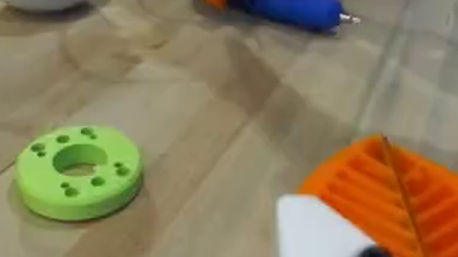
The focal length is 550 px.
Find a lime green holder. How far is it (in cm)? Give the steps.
Location: (80, 164)
Opposite edges: (17, 173), (141, 173)
Size in pixels = 141 − 17 = 124 px
Actual size ≈ 8.5 cm
Distance from the camera = focal length × actual size / size in pixels = 550 × 8.5 / 124 = 37.7 cm
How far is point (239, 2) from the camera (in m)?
0.669
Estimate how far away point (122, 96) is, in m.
0.505
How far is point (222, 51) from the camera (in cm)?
59.4
